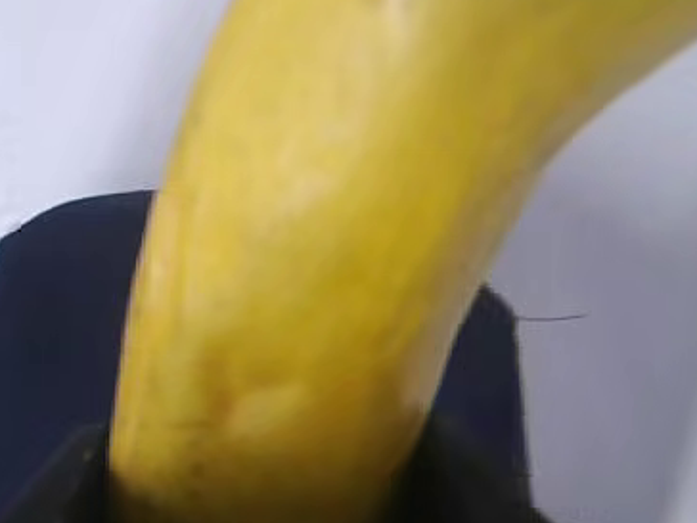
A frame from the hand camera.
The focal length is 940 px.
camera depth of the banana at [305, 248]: 3.3 inches
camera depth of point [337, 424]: 3.5 inches
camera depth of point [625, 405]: 14.5 inches
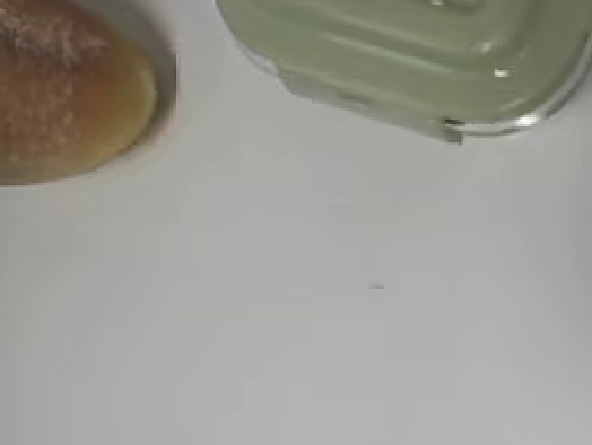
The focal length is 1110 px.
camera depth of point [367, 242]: 12.8 inches
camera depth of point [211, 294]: 13.6 inches
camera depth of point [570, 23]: 9.8 inches
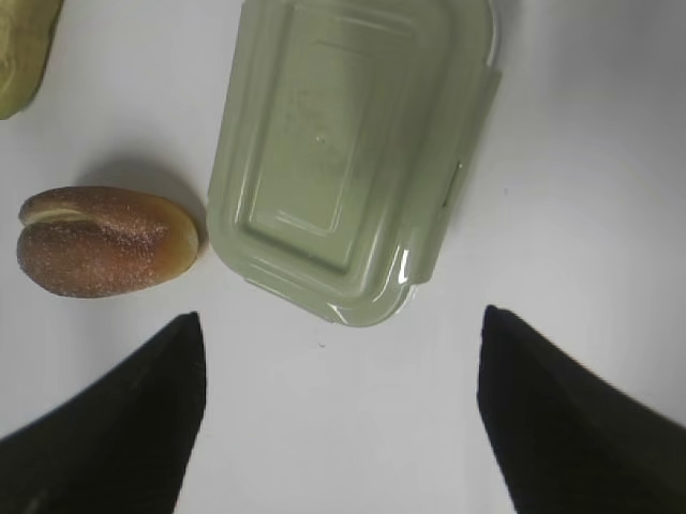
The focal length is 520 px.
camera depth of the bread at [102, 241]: 10.7 inches
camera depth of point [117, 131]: 12.7 inches
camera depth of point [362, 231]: 7.9 inches
